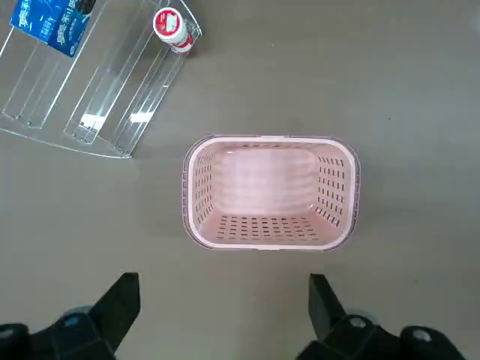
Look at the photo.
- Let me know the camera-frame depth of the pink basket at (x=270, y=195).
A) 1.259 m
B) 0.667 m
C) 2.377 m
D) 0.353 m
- B) 0.667 m
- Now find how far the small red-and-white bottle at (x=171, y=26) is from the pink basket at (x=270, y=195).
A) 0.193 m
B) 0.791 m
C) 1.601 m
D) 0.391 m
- D) 0.391 m
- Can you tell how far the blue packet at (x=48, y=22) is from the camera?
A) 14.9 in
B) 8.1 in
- A) 14.9 in
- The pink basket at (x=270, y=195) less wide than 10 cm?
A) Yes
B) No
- B) No
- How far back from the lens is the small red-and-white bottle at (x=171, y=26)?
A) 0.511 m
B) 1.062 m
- A) 0.511 m
